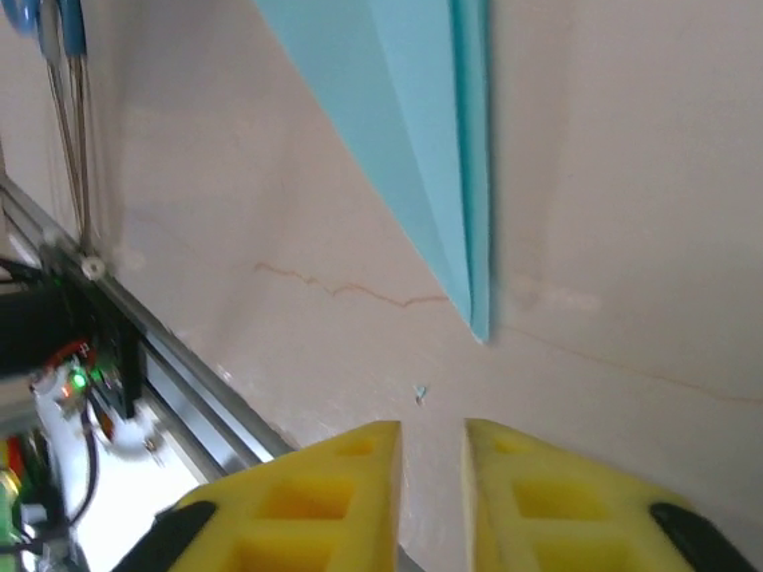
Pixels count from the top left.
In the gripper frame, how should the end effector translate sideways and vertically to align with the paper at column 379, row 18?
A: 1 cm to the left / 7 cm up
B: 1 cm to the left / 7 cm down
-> A
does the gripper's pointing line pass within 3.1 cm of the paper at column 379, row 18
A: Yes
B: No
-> B
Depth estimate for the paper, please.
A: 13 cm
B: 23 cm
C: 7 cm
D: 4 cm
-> A
